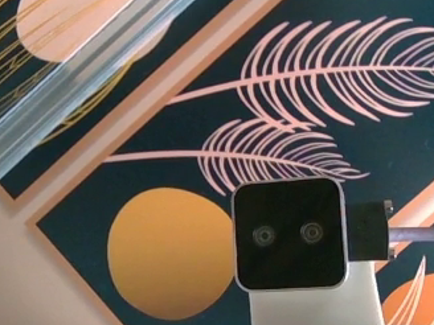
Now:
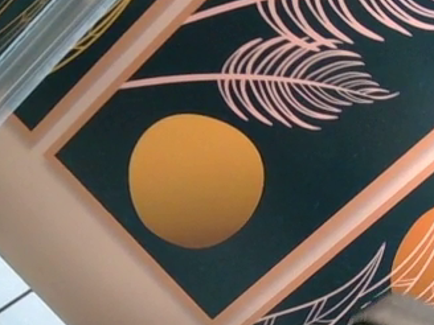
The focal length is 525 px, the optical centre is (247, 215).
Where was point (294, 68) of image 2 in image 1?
[270, 147]
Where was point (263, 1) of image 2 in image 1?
[243, 86]
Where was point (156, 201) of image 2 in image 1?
[133, 272]
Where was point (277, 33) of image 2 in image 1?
[255, 115]
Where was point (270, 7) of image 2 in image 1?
[249, 91]
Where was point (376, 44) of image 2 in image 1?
[347, 127]
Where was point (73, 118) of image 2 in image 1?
[56, 188]
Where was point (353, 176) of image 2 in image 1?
hidden
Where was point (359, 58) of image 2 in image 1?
[331, 140]
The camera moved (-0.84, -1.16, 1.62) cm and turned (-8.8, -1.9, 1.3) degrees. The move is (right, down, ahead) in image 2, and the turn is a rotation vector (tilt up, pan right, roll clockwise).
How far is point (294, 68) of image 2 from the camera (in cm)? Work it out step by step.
In image 1: (270, 147)
Lens distortion: small
With the camera's turn undone = (270, 147) rotated by (8.8, 1.9, -1.3) degrees = (286, 62)
Parallax in x = 286 - 294 = -8 px, too small to triangulate
Depth by eye ≈ 65.0 cm
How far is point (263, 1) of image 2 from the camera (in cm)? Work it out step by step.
In image 1: (243, 86)
Lens distortion: small
With the camera's turn undone = (243, 86) rotated by (8.8, 1.9, -1.3) degrees = (257, -4)
Parallax in x = 257 - 263 = -6 px, too small to triangulate
Depth by eye ≈ 63.7 cm
